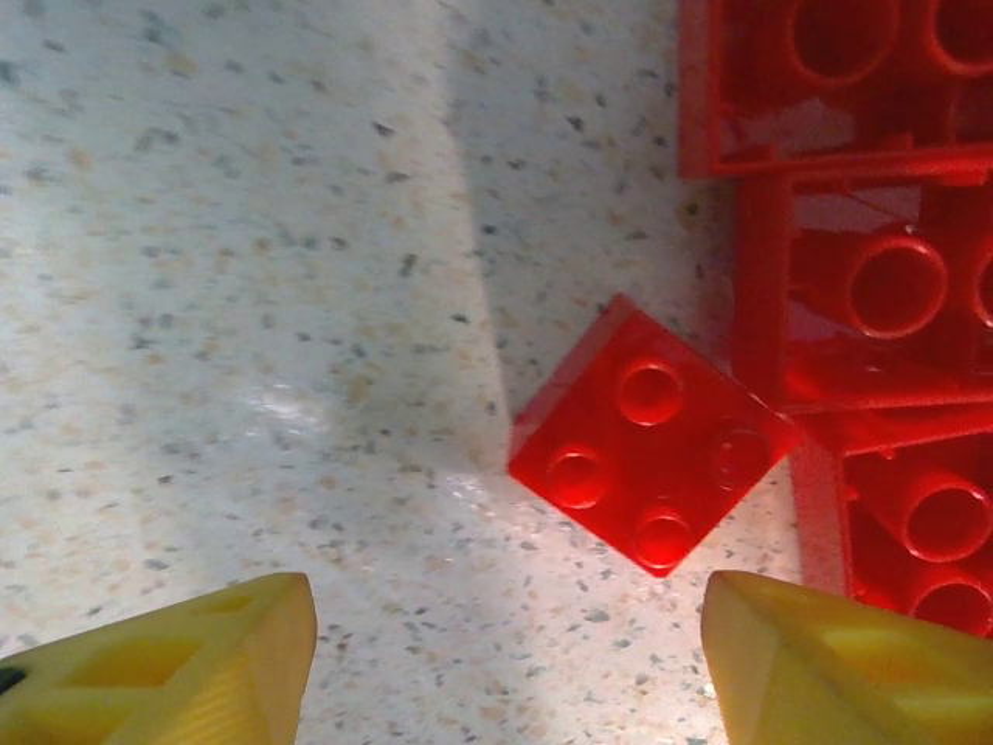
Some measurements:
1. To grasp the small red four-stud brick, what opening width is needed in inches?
~1.2 inches.
